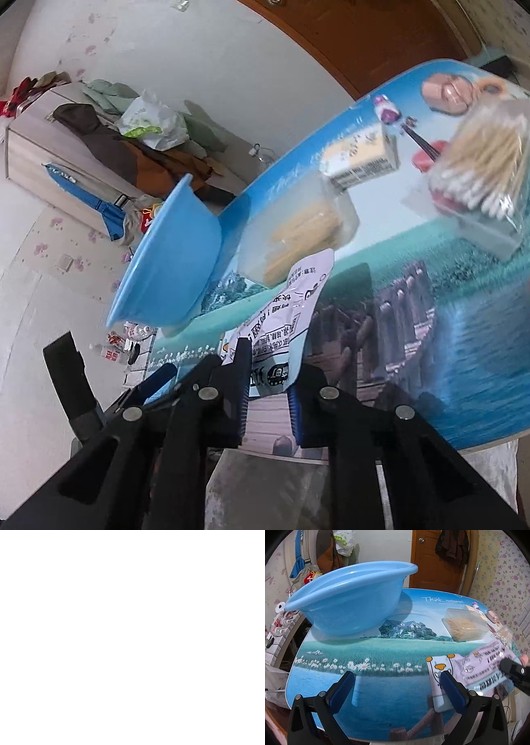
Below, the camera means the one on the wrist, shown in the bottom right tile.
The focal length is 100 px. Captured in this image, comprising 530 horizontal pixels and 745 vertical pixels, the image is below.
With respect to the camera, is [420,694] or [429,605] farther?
[429,605]

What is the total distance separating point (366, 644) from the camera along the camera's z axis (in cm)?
15.3

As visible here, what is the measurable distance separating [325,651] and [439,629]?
208 millimetres

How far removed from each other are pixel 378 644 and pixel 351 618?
5.7 centimetres

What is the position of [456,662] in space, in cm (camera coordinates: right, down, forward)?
(8.5, 3.0, 12.8)

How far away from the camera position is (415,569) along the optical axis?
0.360ft

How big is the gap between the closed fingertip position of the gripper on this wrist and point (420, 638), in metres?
0.07

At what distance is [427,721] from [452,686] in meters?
0.05

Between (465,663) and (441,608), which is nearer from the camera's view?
(465,663)

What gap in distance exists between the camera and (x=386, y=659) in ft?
0.45

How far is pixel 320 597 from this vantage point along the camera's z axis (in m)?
0.07

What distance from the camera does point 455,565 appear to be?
1064 millimetres

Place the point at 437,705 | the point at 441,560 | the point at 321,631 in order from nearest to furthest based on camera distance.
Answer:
the point at 437,705
the point at 321,631
the point at 441,560

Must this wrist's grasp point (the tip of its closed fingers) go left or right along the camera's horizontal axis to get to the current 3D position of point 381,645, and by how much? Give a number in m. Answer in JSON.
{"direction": "left", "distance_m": 0.023}

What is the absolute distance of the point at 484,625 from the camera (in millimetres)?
178

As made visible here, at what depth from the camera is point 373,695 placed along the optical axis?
10.5 centimetres

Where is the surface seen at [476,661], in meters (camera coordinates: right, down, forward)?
(0.116, 0.029, 0.112)

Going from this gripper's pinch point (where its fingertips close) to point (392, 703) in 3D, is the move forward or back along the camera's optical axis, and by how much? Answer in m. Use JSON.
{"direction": "back", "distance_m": 0.031}

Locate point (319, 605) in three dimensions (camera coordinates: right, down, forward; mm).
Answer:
(-84, -40, 80)

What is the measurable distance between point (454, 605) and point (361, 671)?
11.46 inches

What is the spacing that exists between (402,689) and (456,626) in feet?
0.51

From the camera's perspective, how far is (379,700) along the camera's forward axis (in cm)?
10.1

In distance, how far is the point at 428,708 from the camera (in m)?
0.09

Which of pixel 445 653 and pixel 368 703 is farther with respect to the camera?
pixel 445 653

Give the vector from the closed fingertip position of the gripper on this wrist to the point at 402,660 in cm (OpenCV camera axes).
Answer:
(0.7, -0.9, 0.5)

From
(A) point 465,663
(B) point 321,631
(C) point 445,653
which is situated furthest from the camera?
(B) point 321,631

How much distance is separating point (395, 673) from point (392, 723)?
0.211ft
